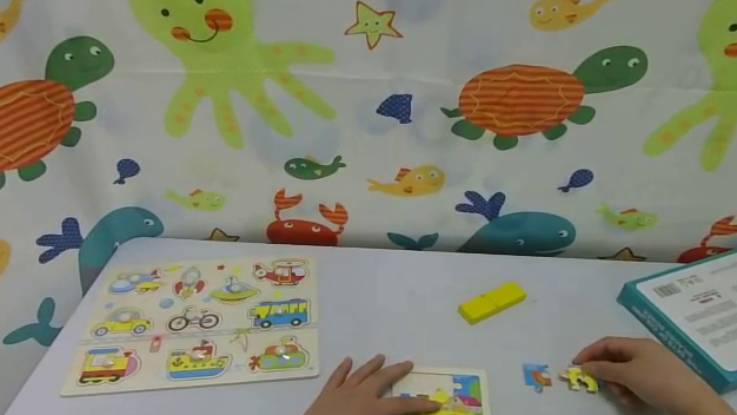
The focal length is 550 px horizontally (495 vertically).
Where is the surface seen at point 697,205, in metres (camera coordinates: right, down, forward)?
(0.452, -0.002, 0.759)

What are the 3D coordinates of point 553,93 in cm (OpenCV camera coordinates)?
(22.5, -15.4, 67.2)

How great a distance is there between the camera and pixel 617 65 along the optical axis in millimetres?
637

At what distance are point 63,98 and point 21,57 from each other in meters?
0.069

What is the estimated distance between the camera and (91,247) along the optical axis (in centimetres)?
79.3

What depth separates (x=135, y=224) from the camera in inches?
32.78

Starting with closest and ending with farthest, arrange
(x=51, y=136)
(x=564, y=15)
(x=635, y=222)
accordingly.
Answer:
(x=564, y=15), (x=51, y=136), (x=635, y=222)

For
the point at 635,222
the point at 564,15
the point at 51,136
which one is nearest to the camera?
the point at 564,15

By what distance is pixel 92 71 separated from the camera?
66.2 centimetres

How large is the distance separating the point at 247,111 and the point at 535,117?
1.217ft

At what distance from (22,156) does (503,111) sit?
0.591 meters

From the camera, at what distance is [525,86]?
2.190 feet

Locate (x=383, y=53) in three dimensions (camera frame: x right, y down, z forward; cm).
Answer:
(1.8, -20.1, 65.2)

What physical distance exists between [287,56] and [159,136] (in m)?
0.224

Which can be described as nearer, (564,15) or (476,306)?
(564,15)

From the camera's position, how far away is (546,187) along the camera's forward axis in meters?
0.771

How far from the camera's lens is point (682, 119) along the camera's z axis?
0.676m

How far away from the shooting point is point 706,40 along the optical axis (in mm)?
607

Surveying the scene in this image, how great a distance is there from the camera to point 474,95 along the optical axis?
67.8 centimetres

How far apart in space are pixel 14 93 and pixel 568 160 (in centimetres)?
68.2

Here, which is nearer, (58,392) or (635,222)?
(58,392)

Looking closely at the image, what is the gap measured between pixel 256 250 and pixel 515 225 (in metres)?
0.392
